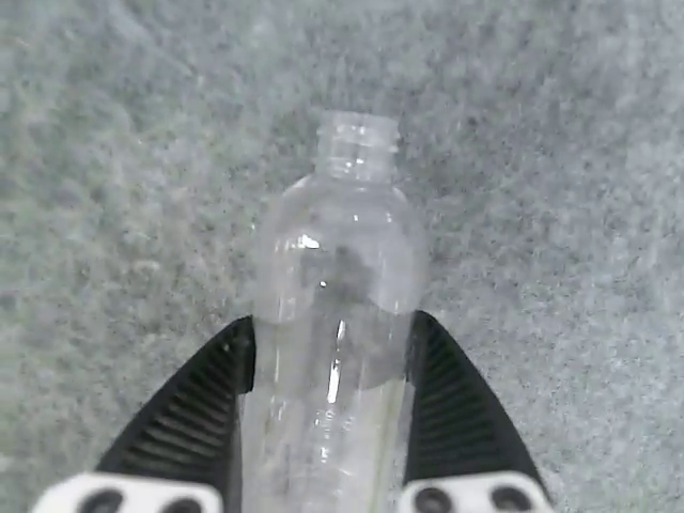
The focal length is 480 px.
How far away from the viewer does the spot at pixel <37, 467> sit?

Roughly 14.1 cm.

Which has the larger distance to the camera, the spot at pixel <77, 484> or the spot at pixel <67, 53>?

The spot at pixel <67, 53>.

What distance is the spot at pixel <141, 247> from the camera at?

Roughly 12.9 cm.

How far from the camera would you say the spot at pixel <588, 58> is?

Roughly 13.2 cm.

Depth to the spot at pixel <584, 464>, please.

Roughly 16.8 cm.

